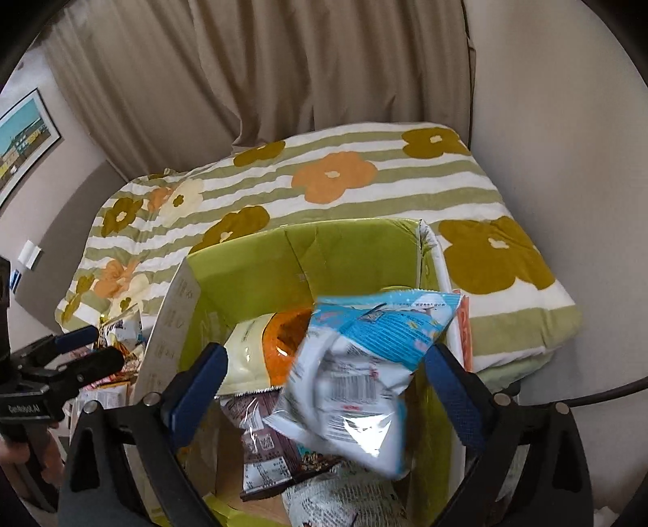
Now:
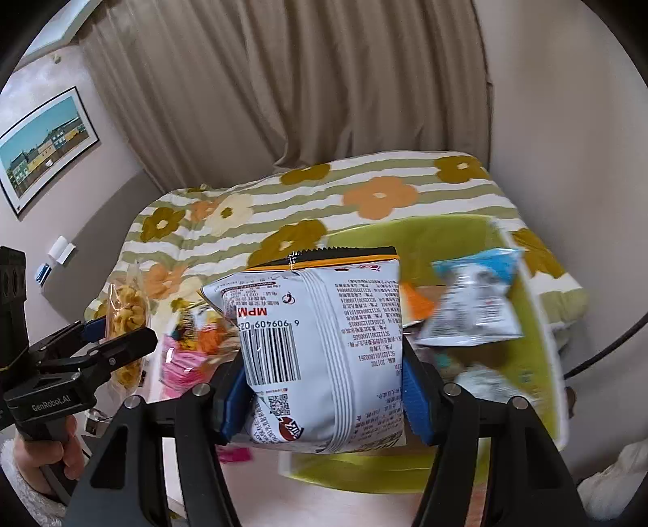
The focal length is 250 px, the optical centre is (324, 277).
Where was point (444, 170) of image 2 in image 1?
[413, 144]
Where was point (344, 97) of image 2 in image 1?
[303, 67]
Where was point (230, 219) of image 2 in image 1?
[181, 208]
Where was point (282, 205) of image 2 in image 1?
[231, 189]
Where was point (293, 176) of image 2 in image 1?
[247, 156]
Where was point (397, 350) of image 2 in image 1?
moved
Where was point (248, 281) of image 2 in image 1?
moved
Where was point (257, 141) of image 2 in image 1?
[214, 120]
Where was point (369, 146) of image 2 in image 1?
[333, 119]
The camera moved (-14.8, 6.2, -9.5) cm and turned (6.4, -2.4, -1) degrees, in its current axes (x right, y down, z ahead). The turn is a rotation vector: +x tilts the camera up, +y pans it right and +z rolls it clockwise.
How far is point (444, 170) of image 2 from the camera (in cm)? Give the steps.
Same point in image 1: (413, 144)
Lens distortion: too large to triangulate
Depth ≈ 91.3 cm
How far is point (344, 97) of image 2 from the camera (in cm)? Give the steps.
Same point in image 1: (303, 67)
Lens distortion: too large to triangulate
Depth ≈ 104.7 cm
